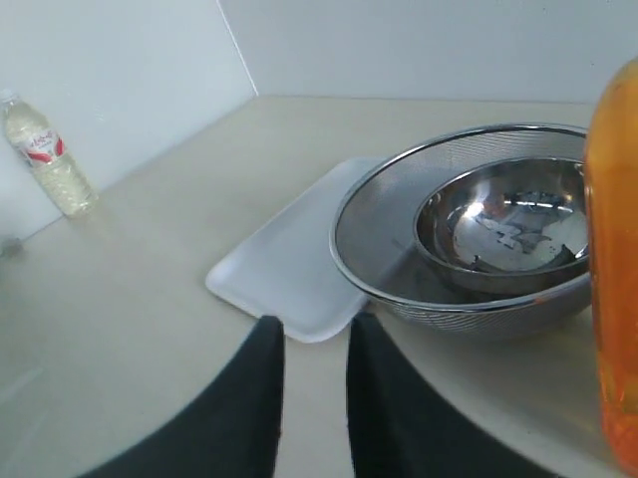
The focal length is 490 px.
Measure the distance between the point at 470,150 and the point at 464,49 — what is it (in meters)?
0.256

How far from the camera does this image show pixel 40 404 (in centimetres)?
45.7

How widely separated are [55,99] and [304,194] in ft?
1.569

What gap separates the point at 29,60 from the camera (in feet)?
2.517

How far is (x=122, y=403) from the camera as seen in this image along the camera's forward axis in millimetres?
421

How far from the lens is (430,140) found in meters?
0.450

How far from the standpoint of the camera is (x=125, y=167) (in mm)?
900

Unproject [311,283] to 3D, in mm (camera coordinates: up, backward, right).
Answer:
(-64, -467, -6)

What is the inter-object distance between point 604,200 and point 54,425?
1.491ft

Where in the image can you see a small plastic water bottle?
[45,153]

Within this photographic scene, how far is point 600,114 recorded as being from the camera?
0.565 ft

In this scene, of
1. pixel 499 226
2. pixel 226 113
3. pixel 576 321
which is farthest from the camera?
pixel 226 113

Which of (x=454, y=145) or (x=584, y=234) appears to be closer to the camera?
(x=584, y=234)

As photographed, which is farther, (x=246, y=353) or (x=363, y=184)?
(x=363, y=184)

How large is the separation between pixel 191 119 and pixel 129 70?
0.142m

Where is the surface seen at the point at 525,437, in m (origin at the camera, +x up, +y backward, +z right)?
(-0.127, -0.284, 0.119)

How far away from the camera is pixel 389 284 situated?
41.7 cm

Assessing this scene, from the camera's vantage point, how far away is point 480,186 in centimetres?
39.9
